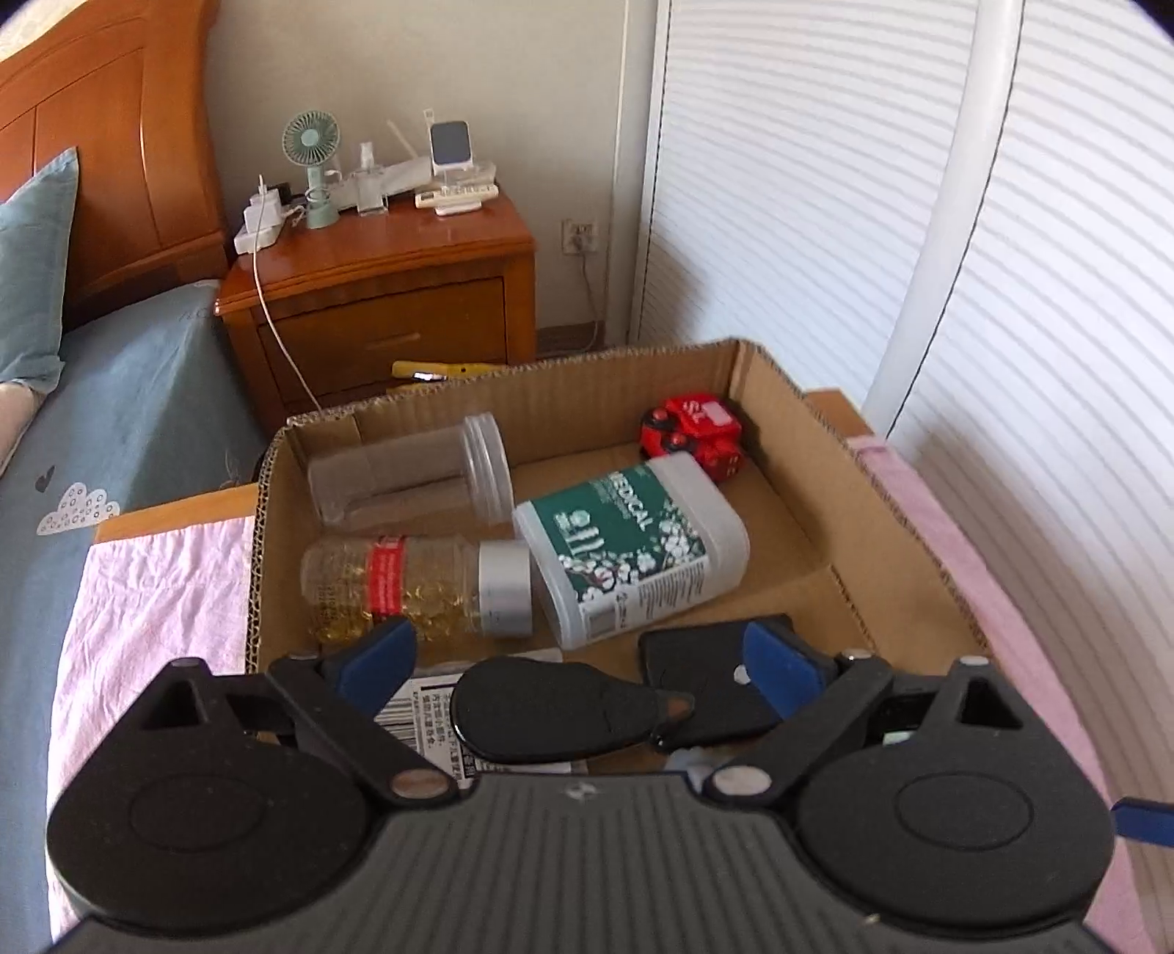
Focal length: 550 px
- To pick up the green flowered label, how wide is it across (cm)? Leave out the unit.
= 5.4
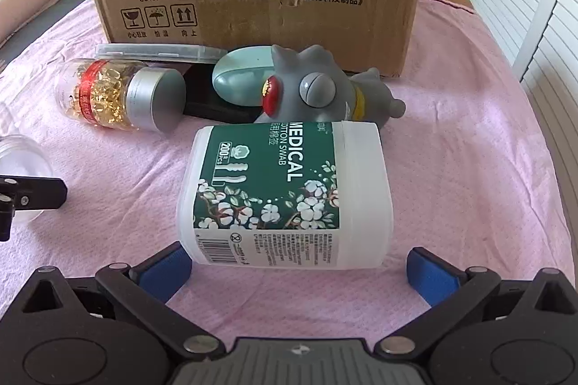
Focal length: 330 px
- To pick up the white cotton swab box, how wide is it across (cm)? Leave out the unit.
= 8.4
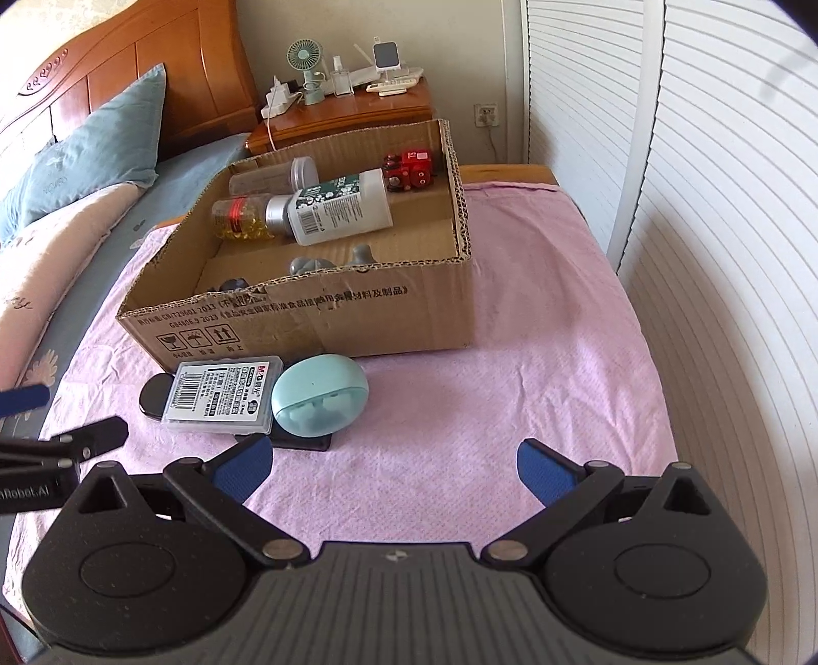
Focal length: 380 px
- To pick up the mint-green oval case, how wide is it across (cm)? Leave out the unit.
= 6.0
